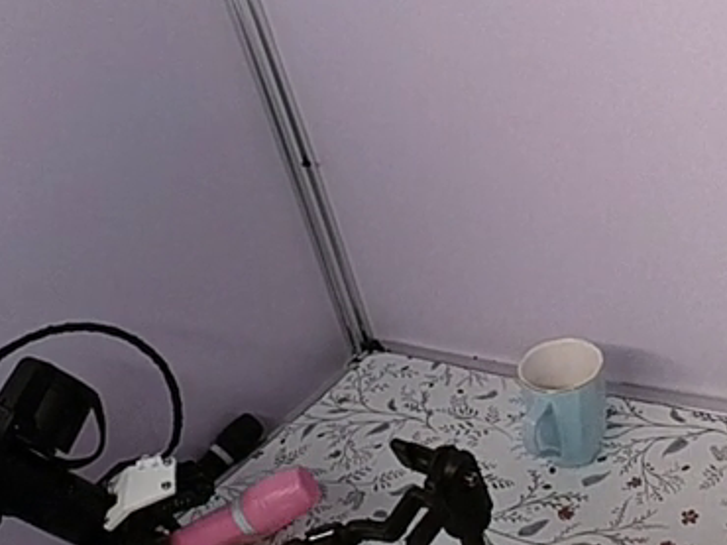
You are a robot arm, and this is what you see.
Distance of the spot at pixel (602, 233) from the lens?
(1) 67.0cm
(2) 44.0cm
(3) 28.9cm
1
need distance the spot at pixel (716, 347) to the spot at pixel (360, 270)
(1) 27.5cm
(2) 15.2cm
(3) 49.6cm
3
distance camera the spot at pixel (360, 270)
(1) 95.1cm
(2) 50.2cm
1
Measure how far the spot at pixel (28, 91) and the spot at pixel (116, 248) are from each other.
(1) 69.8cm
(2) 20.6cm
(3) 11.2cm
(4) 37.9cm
2
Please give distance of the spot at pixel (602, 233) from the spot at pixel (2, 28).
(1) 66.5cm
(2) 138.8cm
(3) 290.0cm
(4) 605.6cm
1
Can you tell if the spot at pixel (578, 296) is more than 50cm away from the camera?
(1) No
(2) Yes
2
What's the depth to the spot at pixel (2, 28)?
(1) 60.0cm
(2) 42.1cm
1
